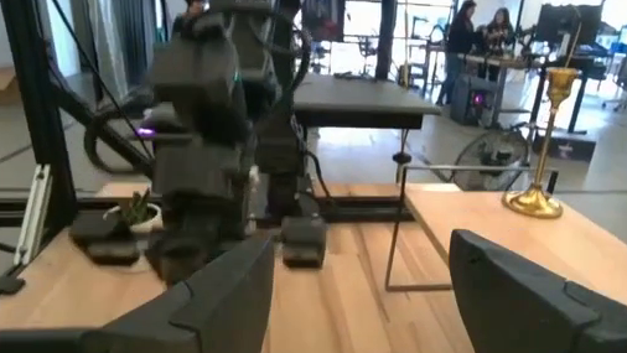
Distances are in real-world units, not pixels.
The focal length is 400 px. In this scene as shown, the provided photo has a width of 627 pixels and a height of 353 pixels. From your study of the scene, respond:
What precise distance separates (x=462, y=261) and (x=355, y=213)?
0.633 meters

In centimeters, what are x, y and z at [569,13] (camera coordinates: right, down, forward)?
(254.0, -162.2, 385.7)

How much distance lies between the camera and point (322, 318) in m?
0.487

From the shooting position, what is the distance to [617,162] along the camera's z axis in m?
3.736

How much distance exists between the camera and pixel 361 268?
0.591 metres

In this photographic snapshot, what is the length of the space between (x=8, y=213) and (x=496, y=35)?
4.886 meters

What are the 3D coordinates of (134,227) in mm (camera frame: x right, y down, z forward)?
(-237, 68, 539)

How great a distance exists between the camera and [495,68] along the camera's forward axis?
4.555 m

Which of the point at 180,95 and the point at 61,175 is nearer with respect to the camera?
the point at 180,95

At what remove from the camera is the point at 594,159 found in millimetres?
3835

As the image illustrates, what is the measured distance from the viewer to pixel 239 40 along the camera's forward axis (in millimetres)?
407

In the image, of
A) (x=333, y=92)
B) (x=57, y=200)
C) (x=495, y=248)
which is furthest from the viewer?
(x=333, y=92)

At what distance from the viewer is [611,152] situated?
4019 millimetres

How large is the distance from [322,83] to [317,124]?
0.341 meters

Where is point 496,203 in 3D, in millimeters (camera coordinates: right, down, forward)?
(220, 33, 472)

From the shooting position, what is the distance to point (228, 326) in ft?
0.224

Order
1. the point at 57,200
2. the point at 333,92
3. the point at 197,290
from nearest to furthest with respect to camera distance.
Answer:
the point at 197,290 < the point at 57,200 < the point at 333,92

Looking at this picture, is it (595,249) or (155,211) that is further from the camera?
(155,211)

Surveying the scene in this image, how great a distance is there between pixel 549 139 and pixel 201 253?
0.388 meters

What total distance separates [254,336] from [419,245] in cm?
60.8

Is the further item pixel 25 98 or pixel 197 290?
pixel 25 98

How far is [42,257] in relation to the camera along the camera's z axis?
59.2cm

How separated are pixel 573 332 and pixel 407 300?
0.491 meters
